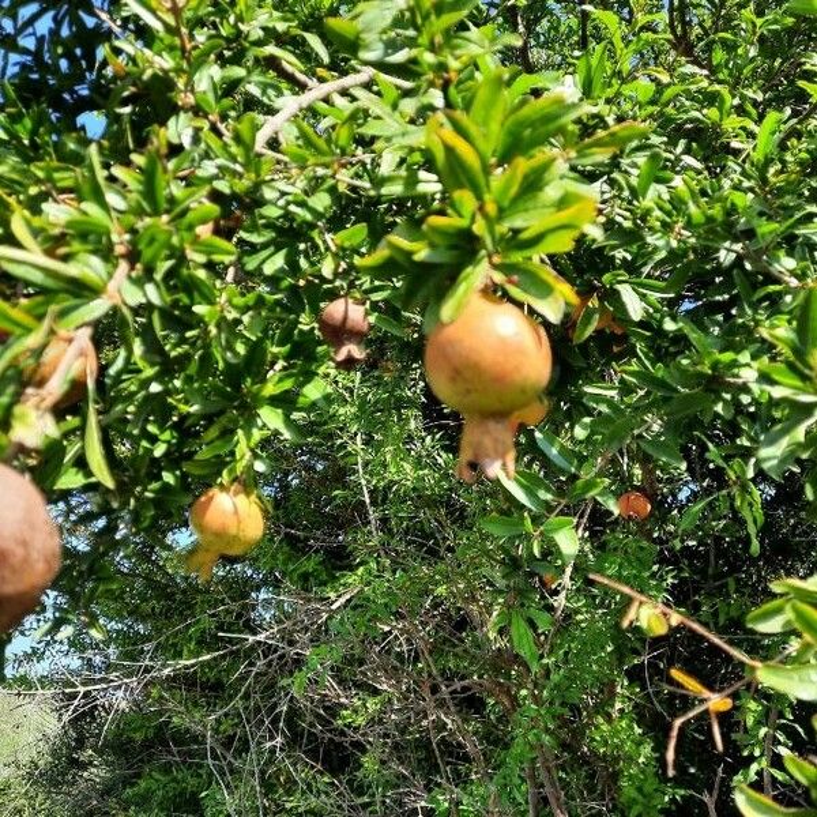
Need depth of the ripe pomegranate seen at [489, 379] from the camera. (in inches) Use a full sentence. The distance between the lens and the ripe pomegranate seen at [489, 379] is 30.1 inches.
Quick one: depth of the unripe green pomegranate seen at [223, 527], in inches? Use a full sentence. Relative to the camera, the unripe green pomegranate seen at [223, 527] sits at a depth of 38.8 inches.
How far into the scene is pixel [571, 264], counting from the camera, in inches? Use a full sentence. From the look of it, pixel [571, 264] is 44.4 inches from the camera.
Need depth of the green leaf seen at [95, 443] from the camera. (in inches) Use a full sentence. Seen from the camera, the green leaf seen at [95, 443] lies at a depth of 30.7 inches.
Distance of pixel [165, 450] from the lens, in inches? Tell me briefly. Pixel [165, 450] appears at a camera distance of 39.6 inches.
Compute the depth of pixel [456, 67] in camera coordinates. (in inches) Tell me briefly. Pixel [456, 67] has a depth from the camera of 36.9 inches.
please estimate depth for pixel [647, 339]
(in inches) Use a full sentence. From the look of it, pixel [647, 339] is 45.4 inches from the camera.
